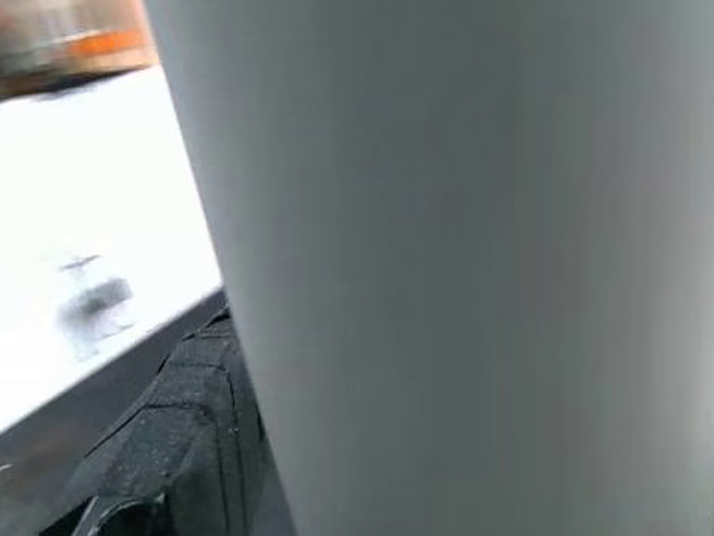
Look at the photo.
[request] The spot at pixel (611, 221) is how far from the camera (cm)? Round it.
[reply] 4 centimeters.
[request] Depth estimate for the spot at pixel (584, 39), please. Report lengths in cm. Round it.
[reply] 4 centimeters.
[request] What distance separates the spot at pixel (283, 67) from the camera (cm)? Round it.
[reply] 4 centimeters.
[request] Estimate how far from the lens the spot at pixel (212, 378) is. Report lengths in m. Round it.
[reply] 0.07 meters.
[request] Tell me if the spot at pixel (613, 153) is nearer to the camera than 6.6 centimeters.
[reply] Yep.
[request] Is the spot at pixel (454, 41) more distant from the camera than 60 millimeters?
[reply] Nope.
